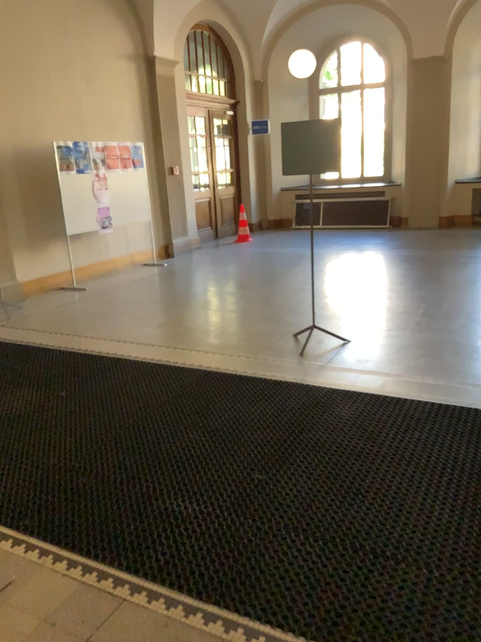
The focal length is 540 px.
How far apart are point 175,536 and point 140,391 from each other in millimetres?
1649

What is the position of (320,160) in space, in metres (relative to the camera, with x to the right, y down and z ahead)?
(0.64, -1.20, 4.20)

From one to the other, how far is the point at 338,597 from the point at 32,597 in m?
1.13

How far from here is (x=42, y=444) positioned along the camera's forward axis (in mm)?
3145

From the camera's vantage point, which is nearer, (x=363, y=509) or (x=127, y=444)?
(x=363, y=509)

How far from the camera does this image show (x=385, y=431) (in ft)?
10.0

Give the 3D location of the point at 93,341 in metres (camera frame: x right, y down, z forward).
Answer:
(-1.36, 0.25, 4.97)

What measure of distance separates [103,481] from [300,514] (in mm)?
1018

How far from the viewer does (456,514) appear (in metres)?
2.33

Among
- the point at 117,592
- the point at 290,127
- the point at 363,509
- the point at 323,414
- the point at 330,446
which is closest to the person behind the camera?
the point at 117,592

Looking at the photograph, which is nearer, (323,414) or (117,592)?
(117,592)

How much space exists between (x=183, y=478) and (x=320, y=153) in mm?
2710

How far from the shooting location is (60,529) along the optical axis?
236 centimetres

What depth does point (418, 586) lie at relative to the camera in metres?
1.95

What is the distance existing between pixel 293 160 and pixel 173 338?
6.20 ft

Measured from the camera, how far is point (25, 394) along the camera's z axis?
154 inches

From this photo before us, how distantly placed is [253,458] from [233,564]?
2.57 feet

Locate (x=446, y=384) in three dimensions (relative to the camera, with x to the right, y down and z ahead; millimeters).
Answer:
(1407, 475, 3660)

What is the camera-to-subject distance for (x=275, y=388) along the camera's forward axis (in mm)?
3746

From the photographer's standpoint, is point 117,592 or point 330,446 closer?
point 117,592

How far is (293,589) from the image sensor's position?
1974mm

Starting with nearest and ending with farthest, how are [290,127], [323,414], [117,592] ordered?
[117,592] < [323,414] < [290,127]

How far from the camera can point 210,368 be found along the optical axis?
4.19m
